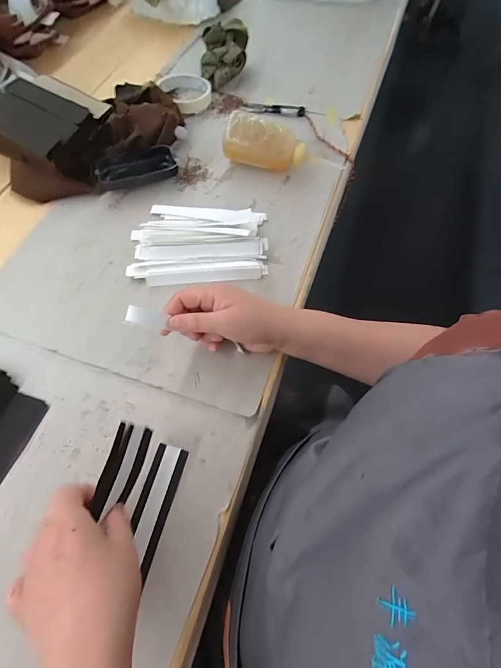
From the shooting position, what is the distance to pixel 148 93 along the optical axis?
0.591 metres

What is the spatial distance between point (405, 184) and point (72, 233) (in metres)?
1.703

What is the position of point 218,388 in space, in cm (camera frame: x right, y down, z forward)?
(-3.4, 6.0, 40.2)

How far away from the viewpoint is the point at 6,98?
0.534 meters

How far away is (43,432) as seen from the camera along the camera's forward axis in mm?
385

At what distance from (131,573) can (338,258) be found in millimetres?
1978

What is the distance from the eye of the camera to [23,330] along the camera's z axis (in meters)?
0.434

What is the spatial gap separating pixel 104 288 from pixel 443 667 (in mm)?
453

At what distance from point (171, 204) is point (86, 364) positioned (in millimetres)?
254

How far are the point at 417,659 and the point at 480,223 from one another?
2079mm

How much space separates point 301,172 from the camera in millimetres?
532

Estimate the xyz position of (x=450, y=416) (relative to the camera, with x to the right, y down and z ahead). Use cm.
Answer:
(12.6, 5.2, 22.7)

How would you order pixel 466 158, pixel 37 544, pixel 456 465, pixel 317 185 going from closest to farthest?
pixel 456 465
pixel 37 544
pixel 317 185
pixel 466 158

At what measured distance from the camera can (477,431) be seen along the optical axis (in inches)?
8.35

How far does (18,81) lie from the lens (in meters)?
0.557

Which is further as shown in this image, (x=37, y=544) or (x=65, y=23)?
(x=65, y=23)

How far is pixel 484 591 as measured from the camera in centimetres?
15.5

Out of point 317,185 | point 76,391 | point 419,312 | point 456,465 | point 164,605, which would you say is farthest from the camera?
point 419,312

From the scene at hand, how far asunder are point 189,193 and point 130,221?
95 millimetres

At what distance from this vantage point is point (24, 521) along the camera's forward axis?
346 millimetres

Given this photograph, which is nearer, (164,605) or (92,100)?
(164,605)

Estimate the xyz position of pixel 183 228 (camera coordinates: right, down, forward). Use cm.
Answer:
(-8.8, -13.8, 48.5)

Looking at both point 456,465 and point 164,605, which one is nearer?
point 456,465
